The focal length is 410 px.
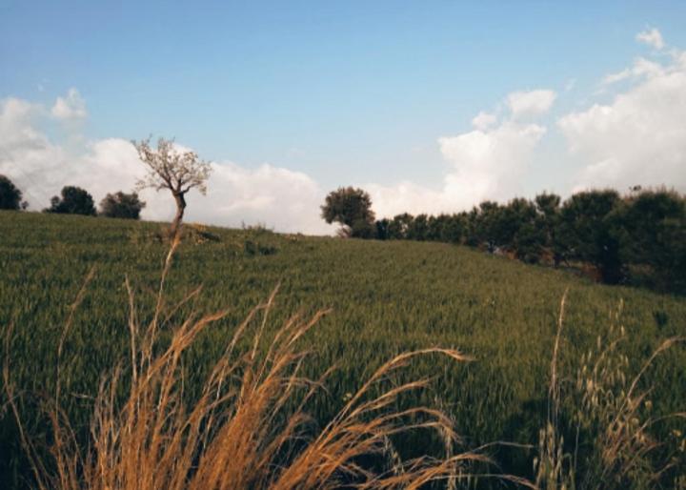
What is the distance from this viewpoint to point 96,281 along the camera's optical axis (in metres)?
8.03

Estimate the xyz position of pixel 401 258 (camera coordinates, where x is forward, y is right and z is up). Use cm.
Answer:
(2066, 297, -70)

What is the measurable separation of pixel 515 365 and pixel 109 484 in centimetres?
430

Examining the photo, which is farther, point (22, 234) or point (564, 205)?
point (564, 205)

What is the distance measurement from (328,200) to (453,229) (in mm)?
32801

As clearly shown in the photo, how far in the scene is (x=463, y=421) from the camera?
10.6 feet

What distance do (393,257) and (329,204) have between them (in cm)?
5489

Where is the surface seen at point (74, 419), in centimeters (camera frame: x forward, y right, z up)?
(279, -184, -120)

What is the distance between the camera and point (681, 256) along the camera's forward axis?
1823 cm

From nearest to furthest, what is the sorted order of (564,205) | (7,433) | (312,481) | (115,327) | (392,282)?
(312,481) < (7,433) < (115,327) < (392,282) < (564,205)

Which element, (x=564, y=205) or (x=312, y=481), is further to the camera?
(x=564, y=205)

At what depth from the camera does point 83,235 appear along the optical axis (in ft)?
52.3

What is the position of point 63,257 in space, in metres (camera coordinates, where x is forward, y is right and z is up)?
(10.51, -7.22, -0.33)

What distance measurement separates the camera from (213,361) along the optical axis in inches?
156

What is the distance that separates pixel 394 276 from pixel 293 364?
9.66 metres

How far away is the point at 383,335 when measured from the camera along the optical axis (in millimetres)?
5680

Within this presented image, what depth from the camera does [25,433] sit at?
2566 mm

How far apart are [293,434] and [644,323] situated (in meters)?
8.77

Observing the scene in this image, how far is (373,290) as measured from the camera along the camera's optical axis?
1025cm

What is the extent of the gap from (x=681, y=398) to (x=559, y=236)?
997 inches

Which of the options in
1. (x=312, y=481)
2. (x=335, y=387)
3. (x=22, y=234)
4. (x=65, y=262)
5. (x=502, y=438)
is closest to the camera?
(x=312, y=481)

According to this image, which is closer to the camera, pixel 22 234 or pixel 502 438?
pixel 502 438

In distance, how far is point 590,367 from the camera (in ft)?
16.3
